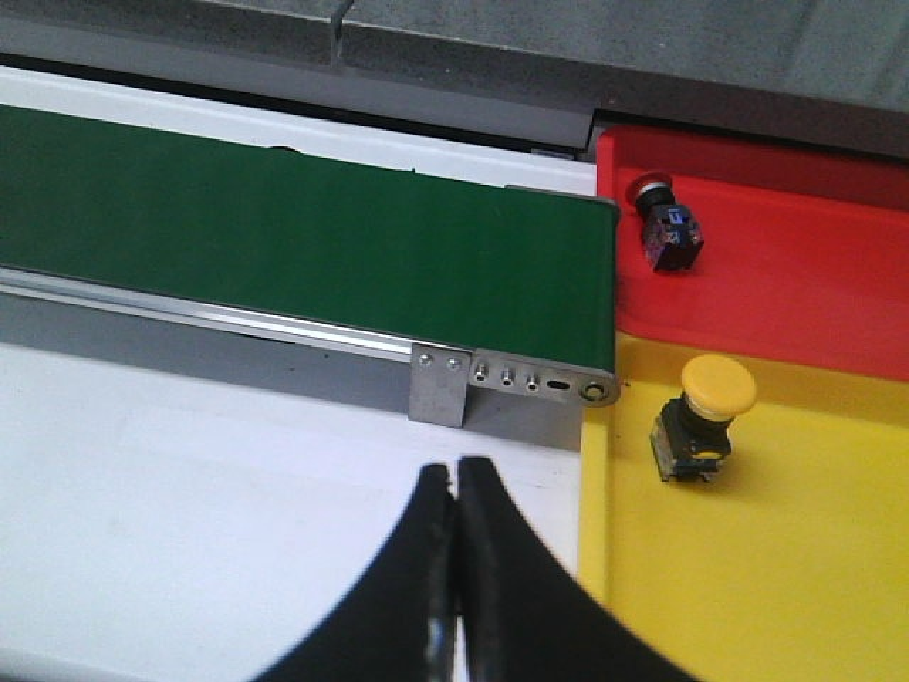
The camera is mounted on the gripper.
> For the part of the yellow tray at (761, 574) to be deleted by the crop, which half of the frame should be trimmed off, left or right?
right
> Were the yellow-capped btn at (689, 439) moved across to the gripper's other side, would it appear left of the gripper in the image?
yes
